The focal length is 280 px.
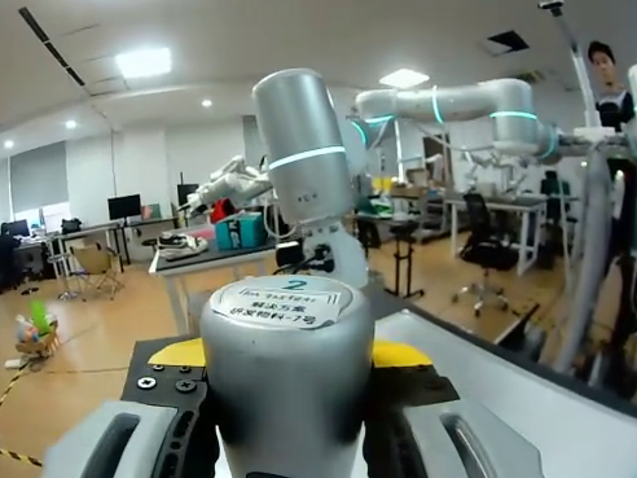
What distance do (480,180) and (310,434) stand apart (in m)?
4.236

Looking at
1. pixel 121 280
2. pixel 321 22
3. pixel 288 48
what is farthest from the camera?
pixel 121 280

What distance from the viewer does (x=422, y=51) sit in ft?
8.721

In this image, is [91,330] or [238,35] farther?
[238,35]

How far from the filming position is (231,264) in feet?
4.469

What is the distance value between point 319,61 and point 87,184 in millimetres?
4388

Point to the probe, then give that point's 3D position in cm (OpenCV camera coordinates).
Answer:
(289, 397), at (-0.7, 4.1, 6.2)

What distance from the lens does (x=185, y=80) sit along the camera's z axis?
9.505ft

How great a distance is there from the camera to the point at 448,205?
169.43 inches

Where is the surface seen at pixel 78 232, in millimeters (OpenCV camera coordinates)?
(-3889, -40, 3200)

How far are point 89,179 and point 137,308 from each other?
10.009 ft

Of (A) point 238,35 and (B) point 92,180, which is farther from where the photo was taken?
(B) point 92,180

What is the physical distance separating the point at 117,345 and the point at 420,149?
19.011 ft

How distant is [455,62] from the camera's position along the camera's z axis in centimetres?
287.3

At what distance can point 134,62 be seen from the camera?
1.936 meters

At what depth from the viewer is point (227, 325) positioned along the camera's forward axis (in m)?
0.065

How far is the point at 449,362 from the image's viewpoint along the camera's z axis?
42.5cm

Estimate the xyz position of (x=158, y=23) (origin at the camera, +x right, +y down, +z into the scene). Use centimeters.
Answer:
(-134.7, -185.9, 151.2)
